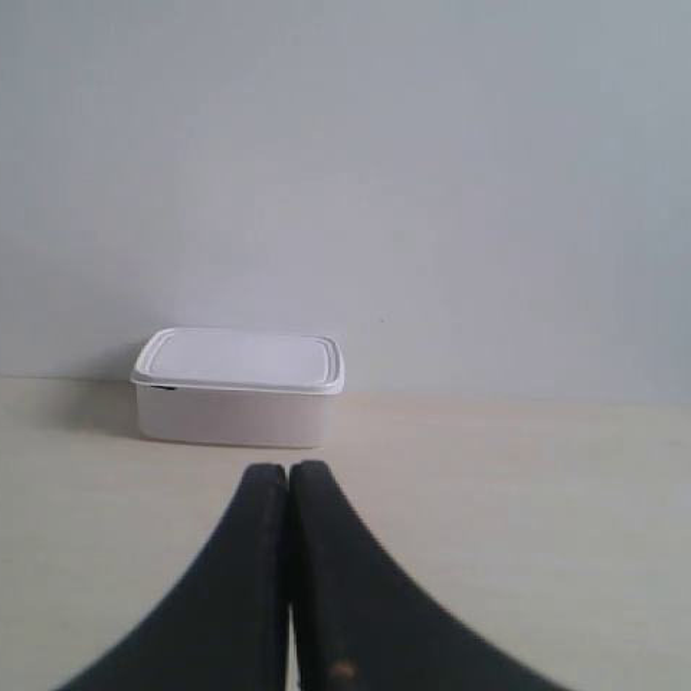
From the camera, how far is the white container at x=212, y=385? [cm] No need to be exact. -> ~60 centimeters
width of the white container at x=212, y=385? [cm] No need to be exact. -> ~18 centimeters
